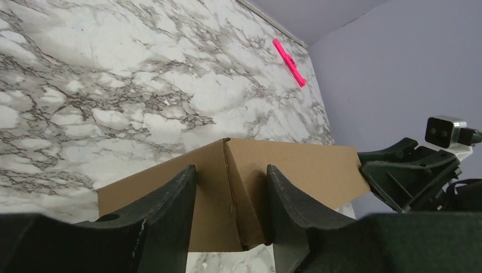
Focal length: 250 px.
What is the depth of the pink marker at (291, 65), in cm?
72.7
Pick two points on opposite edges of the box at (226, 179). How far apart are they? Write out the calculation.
Real span ≈ 6.1 cm
Opposite edges: (212, 143), (252, 246)
Span in pixels = √((252 − 212)² + (246 − 143)²) = 110 px
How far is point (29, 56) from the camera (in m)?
0.234
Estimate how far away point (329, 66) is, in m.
0.888
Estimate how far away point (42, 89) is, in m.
0.234
